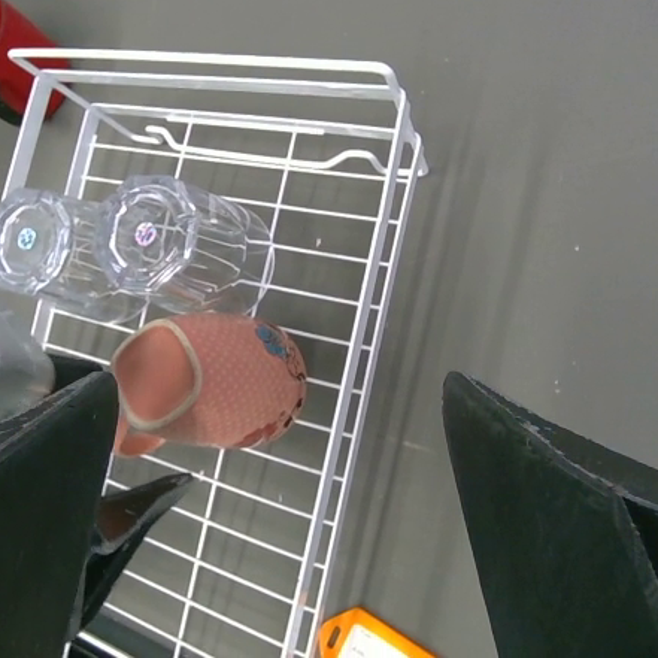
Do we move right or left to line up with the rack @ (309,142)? Right, no doubt.
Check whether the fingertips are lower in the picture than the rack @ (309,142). Yes.
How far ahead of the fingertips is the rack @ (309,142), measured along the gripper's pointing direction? Looks like 0.288m.
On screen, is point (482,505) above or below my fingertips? Point (482,505) appears below the fingertips in the image.
